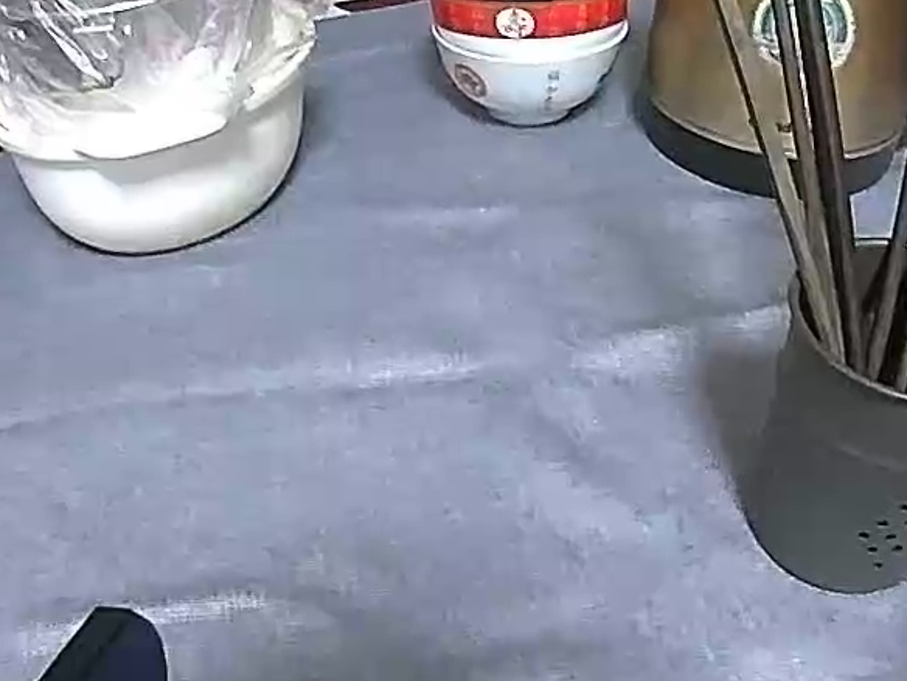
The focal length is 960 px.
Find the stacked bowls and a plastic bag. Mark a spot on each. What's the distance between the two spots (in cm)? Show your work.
Stacked bowls: pixel (533, 19), depth: about 48.7 cm
Plastic bag: pixel (145, 104), depth: about 39.3 cm
Difference across the image: about 18.5 cm
Depth difference = 48.7 - 39.3 = 9.4 cm
Total distance = sqrt(difference across the image^2 + depth difference^2) = sqrt(18.5^2 + 9.4^2) = 20.8 cm
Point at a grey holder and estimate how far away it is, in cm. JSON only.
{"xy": [882, 447], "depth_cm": 27.4}
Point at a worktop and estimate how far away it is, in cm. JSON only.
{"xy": [401, 400], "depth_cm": 39.1}
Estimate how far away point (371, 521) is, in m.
0.345
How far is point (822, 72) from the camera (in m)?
0.287
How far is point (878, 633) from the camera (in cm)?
31.2
